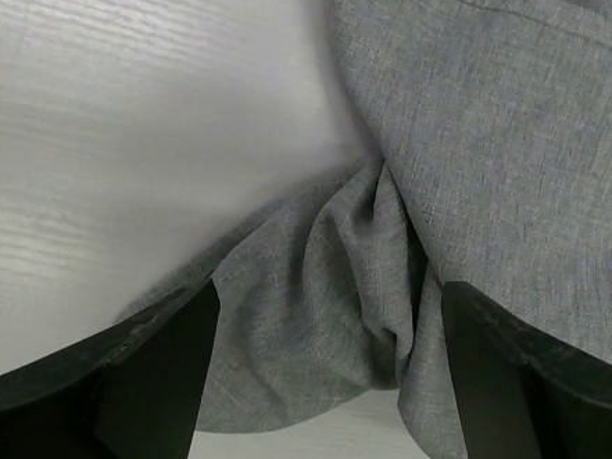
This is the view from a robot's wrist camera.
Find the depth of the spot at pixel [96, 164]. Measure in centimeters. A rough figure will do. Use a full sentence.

The spot at pixel [96, 164] sits 20 cm from the camera.

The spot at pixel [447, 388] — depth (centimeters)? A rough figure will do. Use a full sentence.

The spot at pixel [447, 388] sits 20 cm from the camera.

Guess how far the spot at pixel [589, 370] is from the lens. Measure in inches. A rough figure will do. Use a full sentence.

Looking through the camera, the spot at pixel [589, 370] is about 3 in away.

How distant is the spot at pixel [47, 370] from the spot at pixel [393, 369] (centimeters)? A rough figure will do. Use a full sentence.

The estimated distance from the spot at pixel [47, 370] to the spot at pixel [393, 369] is 15 cm.

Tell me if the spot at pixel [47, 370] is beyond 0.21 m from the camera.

No.

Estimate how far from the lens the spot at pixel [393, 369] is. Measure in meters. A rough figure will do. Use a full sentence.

The spot at pixel [393, 369] appears at a camera distance of 0.21 m.

